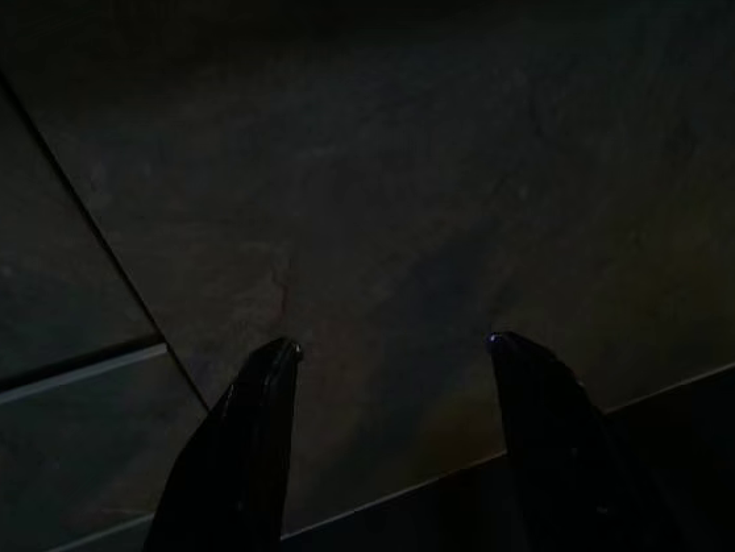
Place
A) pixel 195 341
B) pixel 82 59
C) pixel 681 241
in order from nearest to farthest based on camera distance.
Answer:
1. pixel 82 59
2. pixel 195 341
3. pixel 681 241

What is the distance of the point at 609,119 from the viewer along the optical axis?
0.282m

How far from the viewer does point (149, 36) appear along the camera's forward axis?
181mm

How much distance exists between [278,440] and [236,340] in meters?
0.228

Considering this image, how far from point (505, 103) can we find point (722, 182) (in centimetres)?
21.8

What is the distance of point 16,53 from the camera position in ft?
0.564

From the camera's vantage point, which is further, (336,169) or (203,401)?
(203,401)

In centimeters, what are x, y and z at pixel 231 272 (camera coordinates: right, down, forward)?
(-6.9, -0.2, 26.9)

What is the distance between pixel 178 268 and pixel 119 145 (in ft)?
0.227

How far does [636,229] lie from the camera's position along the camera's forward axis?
37.3 centimetres

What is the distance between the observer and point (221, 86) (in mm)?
202

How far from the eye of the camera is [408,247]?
300mm

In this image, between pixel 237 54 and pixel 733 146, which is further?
pixel 733 146

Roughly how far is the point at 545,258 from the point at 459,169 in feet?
0.412

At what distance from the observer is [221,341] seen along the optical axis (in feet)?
1.003

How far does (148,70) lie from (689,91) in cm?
27.4

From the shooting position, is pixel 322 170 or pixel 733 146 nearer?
pixel 322 170

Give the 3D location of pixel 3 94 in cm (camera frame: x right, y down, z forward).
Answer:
(-12.5, -6.3, 18.0)

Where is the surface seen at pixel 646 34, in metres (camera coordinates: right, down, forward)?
(0.130, -0.113, 0.249)

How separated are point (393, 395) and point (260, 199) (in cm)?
25.1

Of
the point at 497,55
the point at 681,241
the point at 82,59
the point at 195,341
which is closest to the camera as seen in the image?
the point at 82,59

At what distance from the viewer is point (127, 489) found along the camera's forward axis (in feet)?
1.291

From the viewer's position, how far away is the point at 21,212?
21.4 centimetres
